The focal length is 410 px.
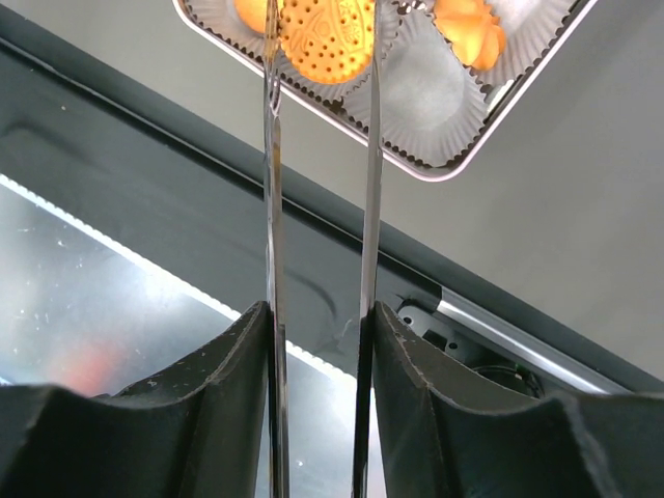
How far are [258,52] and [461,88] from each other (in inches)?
4.58

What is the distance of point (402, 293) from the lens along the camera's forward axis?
1.032ft

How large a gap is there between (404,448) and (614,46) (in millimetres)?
234

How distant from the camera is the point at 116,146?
335mm

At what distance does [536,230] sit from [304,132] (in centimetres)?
16.9

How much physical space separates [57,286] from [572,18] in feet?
1.655

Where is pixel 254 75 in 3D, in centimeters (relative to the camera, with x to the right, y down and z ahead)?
(-5.2, -12.1, 27.5)

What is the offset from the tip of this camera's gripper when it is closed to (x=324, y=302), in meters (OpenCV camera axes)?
(-0.003, 0.021, 0.190)

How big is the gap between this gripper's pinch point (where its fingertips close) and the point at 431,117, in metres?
0.151

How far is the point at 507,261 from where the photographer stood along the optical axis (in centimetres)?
28.0

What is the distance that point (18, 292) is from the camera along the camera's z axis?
469mm

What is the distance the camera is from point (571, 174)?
0.242 metres

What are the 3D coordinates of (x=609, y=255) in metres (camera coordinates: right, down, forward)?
(0.178, 0.002, 0.257)

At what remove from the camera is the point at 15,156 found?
372 millimetres

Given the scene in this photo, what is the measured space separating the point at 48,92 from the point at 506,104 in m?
0.352

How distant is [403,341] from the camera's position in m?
0.102

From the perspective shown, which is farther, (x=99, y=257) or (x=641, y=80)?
(x=99, y=257)

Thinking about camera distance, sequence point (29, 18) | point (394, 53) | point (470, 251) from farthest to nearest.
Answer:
point (29, 18) → point (470, 251) → point (394, 53)

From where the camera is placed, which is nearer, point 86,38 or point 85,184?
point 86,38

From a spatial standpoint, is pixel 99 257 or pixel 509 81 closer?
pixel 509 81

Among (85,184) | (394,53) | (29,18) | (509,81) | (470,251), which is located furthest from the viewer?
(85,184)

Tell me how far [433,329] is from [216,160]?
0.216 m

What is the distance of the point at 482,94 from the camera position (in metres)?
0.205

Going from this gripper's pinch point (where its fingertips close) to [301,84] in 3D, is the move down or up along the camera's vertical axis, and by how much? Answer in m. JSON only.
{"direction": "up", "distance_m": 0.115}

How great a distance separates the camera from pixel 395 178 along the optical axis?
10.98 inches

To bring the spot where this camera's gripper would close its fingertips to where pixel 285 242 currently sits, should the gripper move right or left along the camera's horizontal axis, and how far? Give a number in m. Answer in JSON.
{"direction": "left", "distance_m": 0.033}

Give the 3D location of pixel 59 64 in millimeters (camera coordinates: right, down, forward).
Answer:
(-219, -151, 324)
